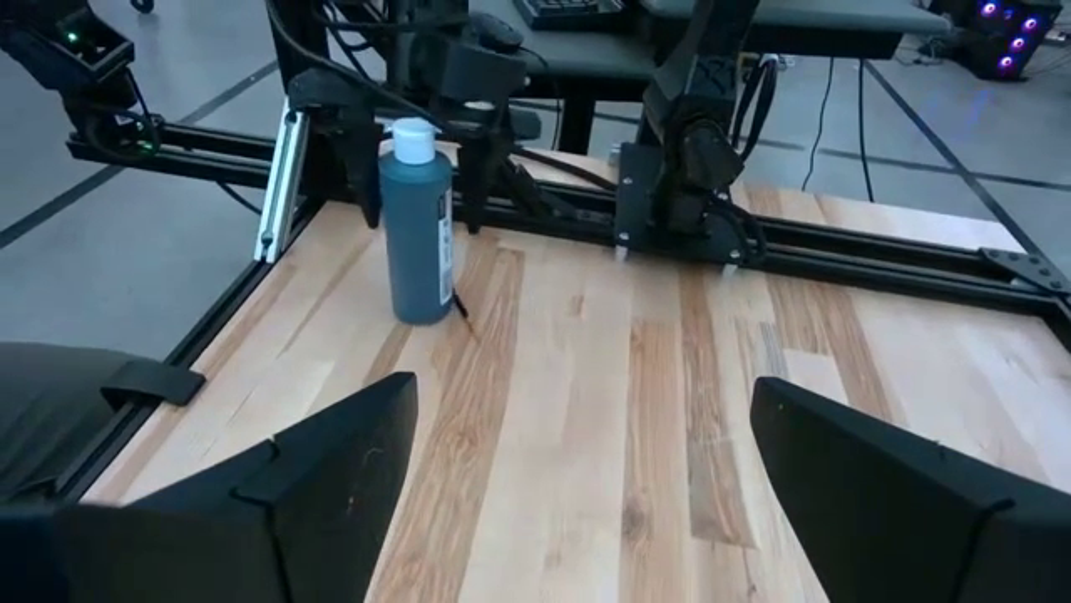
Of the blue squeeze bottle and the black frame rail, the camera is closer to the blue squeeze bottle.
